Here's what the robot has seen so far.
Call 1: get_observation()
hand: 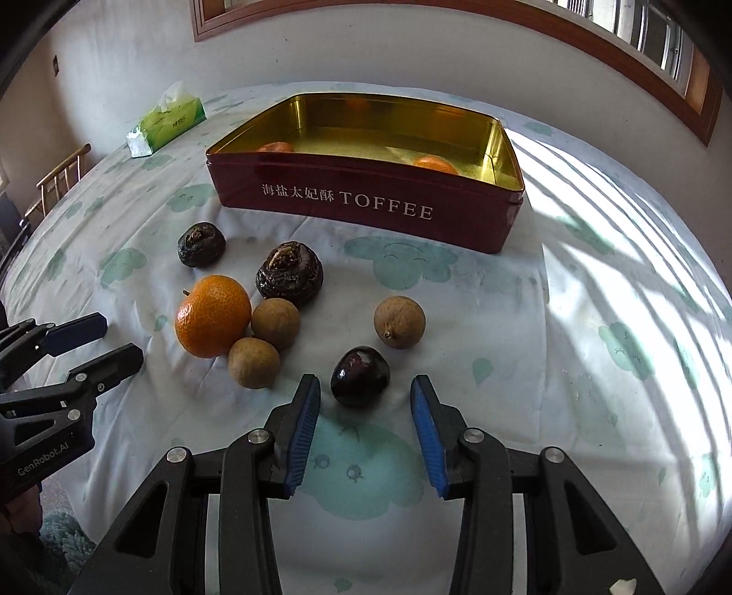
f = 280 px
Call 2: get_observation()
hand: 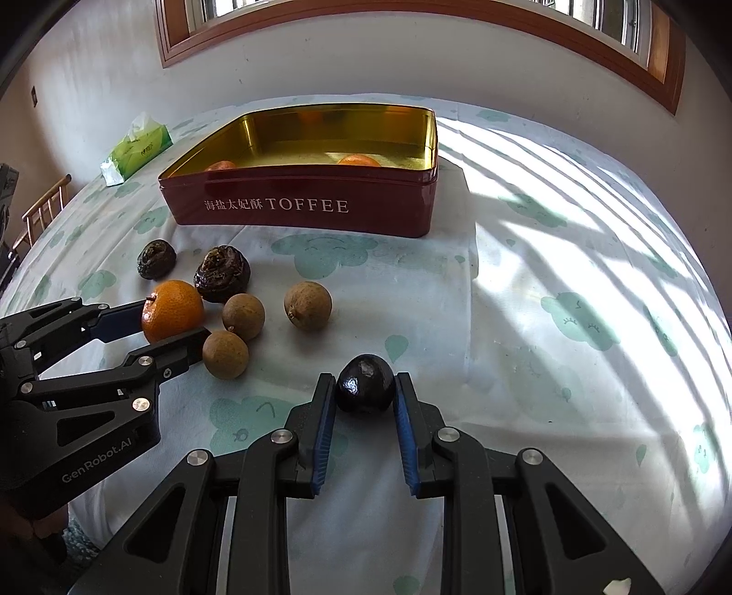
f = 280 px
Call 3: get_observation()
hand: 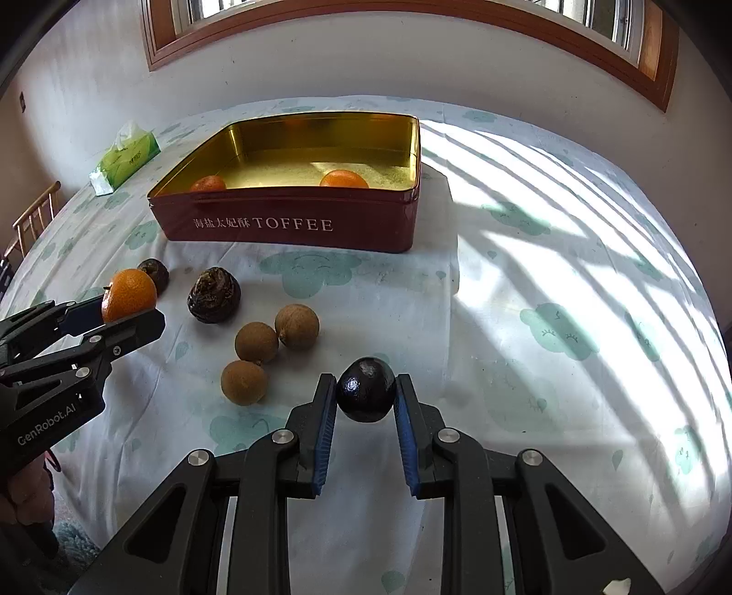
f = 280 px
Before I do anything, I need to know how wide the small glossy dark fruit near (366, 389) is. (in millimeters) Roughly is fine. 27 mm
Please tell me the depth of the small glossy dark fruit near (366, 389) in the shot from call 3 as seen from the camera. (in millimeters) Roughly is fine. 106 mm
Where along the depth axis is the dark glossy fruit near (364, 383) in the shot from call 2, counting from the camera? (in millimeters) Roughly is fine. 108 mm
